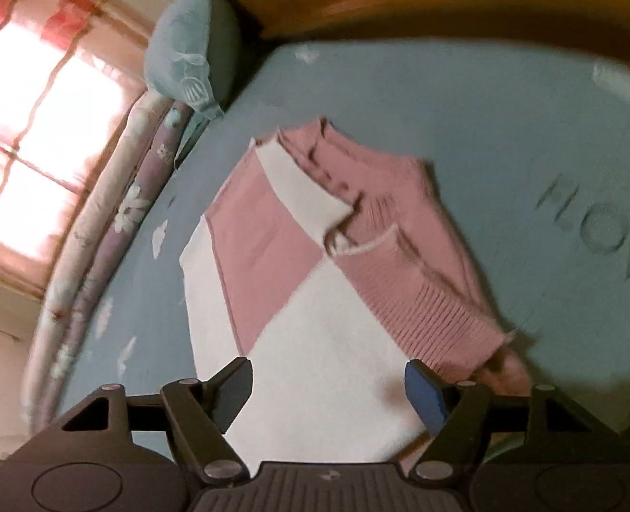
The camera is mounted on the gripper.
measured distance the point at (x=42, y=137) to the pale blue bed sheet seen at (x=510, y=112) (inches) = 102.9
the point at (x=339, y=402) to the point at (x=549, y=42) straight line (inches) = 12.0
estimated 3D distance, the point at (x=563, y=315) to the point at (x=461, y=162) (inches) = 5.2
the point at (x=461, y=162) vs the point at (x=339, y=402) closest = point at (x=339, y=402)
